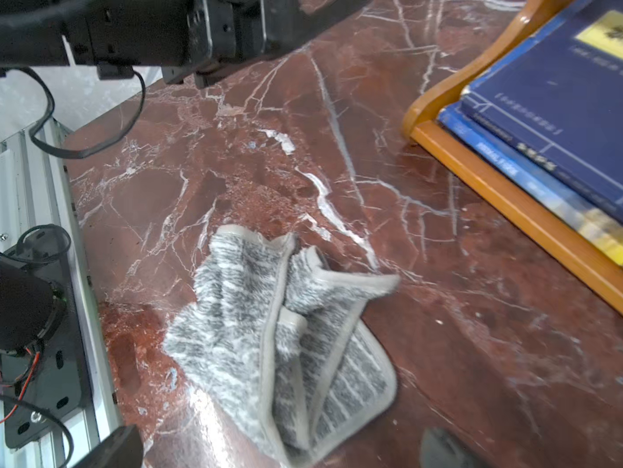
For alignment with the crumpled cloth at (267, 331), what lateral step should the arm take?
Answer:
It comes to 9 millimeters to the left.
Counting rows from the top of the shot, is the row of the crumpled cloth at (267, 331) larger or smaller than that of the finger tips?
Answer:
The row number is smaller for the crumpled cloth at (267, 331).
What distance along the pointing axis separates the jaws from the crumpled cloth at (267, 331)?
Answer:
90 millimeters from the fingertips.
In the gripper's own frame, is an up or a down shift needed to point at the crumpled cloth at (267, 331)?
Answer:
Move down.
